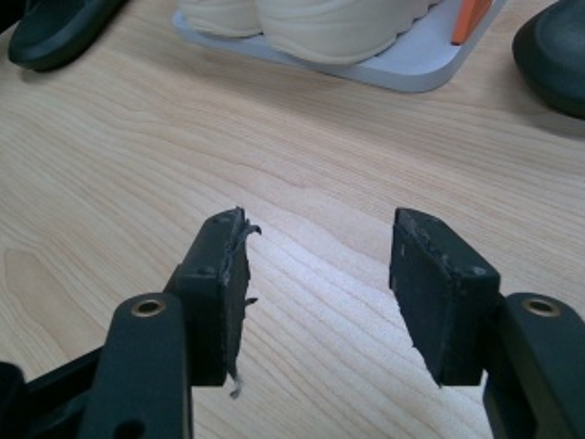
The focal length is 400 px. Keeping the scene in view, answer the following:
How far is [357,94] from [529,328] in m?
0.20

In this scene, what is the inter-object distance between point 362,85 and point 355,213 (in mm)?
93

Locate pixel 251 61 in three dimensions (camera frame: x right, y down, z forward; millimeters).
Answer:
(-30, -115, 288)

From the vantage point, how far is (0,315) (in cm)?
22.1

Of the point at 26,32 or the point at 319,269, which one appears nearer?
the point at 319,269

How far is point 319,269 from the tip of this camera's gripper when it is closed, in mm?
72

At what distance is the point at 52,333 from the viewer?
0.20 metres

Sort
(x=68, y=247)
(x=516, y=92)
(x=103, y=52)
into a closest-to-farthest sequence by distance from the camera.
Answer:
(x=516, y=92)
(x=68, y=247)
(x=103, y=52)

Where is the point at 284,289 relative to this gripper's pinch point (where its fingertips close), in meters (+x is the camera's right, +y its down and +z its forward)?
(-0.011, 0.026, 0.070)

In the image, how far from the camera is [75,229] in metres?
0.24

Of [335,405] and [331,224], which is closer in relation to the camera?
[335,405]

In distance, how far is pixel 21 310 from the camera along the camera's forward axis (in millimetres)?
219

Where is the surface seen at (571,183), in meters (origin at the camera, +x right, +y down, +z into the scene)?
(0.121, -0.015, 0.173)

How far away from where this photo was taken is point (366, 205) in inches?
7.67

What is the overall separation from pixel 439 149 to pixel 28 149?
30.0 centimetres

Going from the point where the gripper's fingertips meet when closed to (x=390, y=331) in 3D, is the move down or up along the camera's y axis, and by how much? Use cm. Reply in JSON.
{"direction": "down", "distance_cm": 3.9}

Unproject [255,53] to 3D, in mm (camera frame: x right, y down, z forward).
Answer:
(-27, -120, 287)

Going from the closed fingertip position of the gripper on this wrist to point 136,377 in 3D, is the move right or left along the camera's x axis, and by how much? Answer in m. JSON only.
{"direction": "left", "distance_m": 0.029}

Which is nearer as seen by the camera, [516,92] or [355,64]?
[516,92]

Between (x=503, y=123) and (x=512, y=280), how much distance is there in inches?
3.38

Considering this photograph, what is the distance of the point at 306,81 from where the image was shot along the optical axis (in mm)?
258

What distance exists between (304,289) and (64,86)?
30.3 cm

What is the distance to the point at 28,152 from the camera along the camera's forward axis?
0.994 ft

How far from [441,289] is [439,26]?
8.34 inches

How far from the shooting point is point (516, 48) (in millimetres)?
197

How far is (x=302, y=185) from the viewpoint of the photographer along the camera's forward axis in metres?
0.21

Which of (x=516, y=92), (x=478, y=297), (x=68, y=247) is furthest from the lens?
(x=68, y=247)
